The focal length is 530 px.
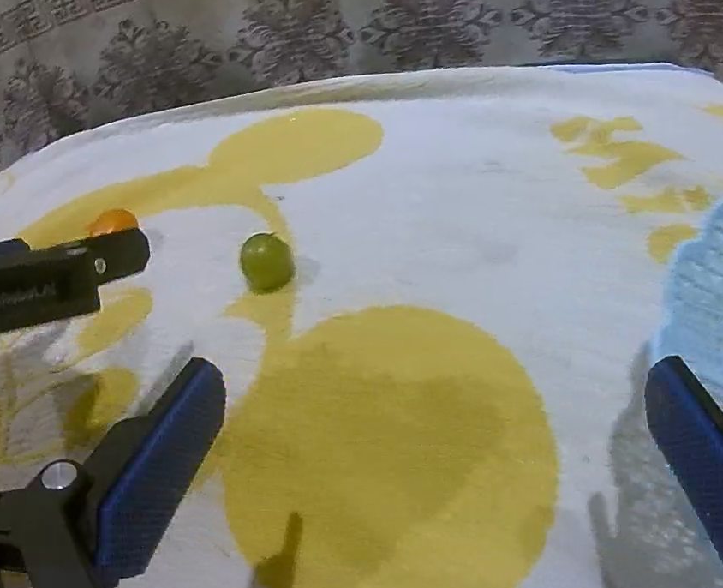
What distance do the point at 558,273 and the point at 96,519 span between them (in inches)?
9.00

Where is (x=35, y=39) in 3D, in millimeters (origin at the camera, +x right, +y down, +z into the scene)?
(-430, -297, 519)

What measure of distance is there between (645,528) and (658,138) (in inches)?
10.28

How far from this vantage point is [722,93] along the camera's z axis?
1.122 ft

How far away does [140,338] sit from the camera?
0.922ft

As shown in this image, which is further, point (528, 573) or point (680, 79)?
point (680, 79)

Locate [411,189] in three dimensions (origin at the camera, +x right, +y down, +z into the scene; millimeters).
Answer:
(32, -67, 330)

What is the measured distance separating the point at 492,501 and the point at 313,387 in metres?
0.095

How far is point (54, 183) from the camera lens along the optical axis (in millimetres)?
443

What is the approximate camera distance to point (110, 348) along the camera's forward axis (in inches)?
10.96

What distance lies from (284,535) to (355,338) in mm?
102

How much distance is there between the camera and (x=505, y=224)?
283mm

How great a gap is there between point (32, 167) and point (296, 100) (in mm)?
316

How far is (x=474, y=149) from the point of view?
34.6 centimetres

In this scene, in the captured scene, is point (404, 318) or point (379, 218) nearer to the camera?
point (404, 318)

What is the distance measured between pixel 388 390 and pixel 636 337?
110 mm

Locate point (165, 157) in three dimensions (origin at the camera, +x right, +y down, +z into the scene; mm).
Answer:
(-180, -117, 442)

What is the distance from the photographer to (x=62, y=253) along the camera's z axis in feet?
0.465

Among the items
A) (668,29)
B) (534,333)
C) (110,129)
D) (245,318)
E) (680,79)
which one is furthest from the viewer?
(110,129)

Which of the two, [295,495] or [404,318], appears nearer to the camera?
[295,495]

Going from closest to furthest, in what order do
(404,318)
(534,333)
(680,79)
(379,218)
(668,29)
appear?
(534,333), (404,318), (379,218), (680,79), (668,29)

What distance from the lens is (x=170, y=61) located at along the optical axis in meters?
0.535

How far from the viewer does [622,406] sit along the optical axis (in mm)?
183
